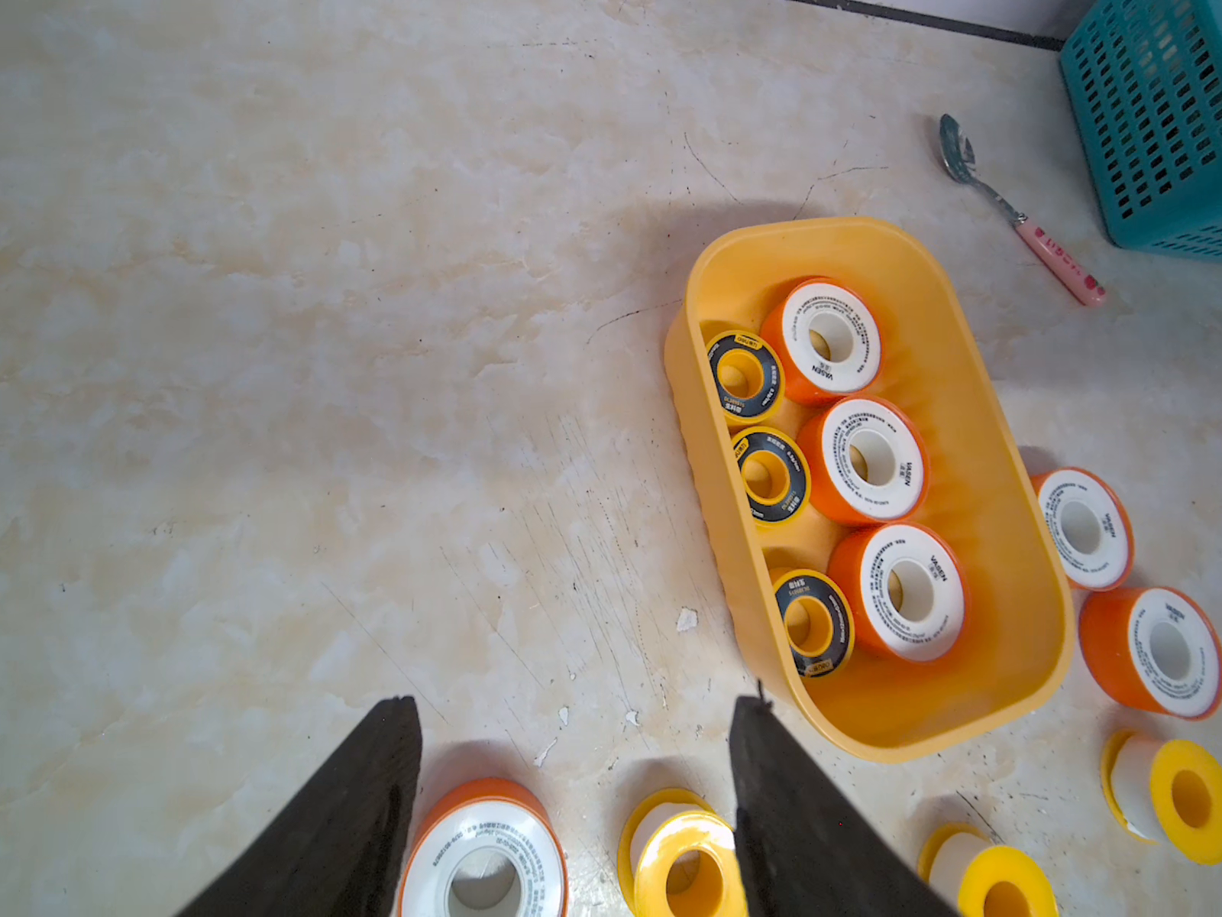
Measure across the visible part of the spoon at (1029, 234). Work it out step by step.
Physical span ≈ 16.5 cm
Endpoints: (939, 132), (1093, 307)
Span in the image = √((1093 - 939)² + (307 - 132)²) = 233 px
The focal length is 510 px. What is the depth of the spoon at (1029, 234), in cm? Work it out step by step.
Distance = focal length × physical span / span in the image = 510 × 16.5 / 233 = 36.1 cm
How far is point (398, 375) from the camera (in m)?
0.282
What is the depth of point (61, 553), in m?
0.236
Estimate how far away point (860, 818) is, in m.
0.066
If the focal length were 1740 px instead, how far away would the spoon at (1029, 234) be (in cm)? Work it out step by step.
Distance = focal length × physical span / span in the image = 1740 × 16.5 / 233 = 123.2 cm
